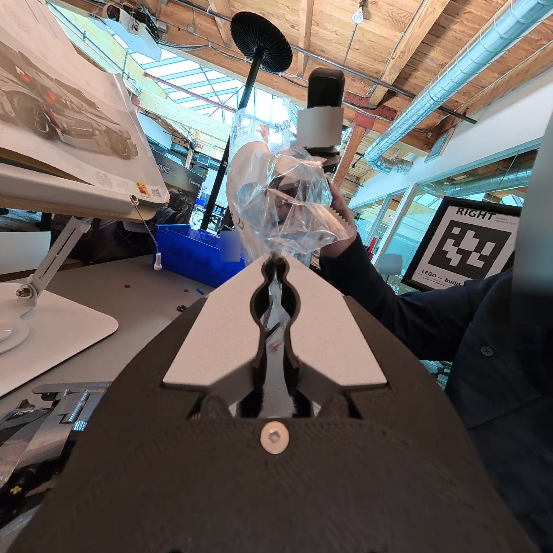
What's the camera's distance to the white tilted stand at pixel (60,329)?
Roughly 27.7 cm
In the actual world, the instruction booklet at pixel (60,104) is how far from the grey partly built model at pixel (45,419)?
Roughly 27.9 cm
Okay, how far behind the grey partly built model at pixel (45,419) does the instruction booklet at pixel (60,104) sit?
Roughly 8.1 cm
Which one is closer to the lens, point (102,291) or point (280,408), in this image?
Point (280,408)
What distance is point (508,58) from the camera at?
Roughly 248.1 cm
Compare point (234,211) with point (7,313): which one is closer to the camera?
Point (234,211)
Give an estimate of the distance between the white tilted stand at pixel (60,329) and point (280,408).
Roughly 28.5 cm
